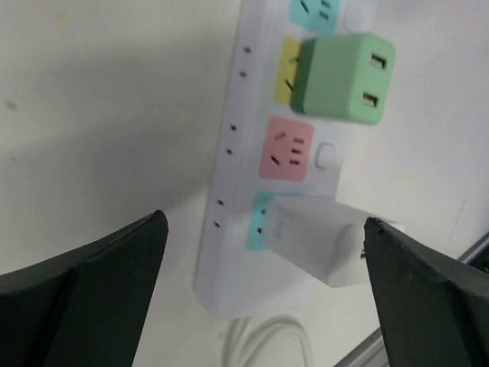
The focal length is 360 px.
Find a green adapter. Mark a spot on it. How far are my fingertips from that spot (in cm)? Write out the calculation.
Where the fingertips would meet: at (263, 224), depth ≈ 14.9 cm
Green adapter: at (344, 72), depth ≈ 16.4 cm
Ahead = object depth - fingertip depth = 16.4 - 14.9 = 1.5 cm
Right of the fingertips ≈ 3.7 cm
Down from the fingertips ≈ -6.8 cm
Straight-line distance = √(ahead² + right² + down²) = √(1.5² + 3.7² + (-6.8)²) = 7.9 cm
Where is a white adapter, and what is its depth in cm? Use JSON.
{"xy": [316, 233], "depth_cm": 17.2}
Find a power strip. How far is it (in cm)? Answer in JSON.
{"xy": [275, 151], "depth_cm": 19.7}
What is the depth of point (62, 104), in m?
0.158
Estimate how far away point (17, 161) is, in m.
0.153
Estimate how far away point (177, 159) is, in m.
0.196
